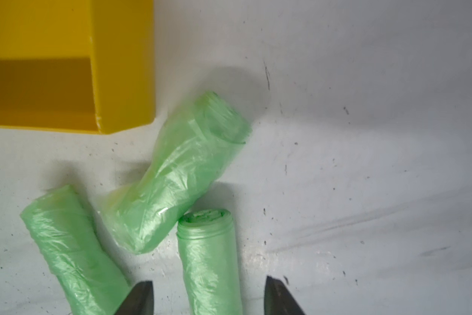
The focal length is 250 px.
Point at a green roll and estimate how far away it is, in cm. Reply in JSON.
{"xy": [205, 230], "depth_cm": 16.0}
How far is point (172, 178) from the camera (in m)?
0.15
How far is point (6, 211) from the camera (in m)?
0.23
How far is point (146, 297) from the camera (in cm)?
8.8
